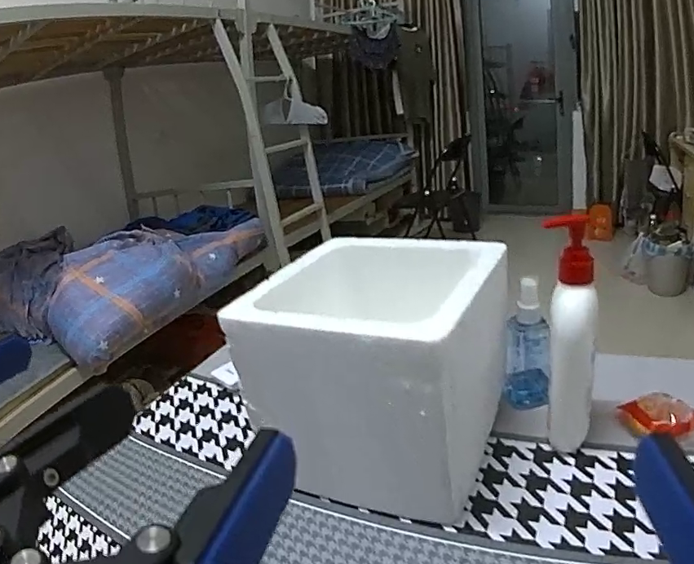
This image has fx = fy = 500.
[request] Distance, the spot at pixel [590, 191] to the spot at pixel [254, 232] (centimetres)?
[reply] About 260.6 centimetres.
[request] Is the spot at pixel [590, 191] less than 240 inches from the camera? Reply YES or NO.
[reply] YES.
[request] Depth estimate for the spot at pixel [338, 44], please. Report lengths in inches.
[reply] About 124.4 inches.
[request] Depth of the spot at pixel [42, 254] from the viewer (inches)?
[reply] About 73.0 inches.
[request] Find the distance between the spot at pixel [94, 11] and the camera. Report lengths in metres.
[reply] About 1.262 metres.
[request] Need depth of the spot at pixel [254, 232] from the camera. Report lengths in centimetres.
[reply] About 208.5 centimetres.
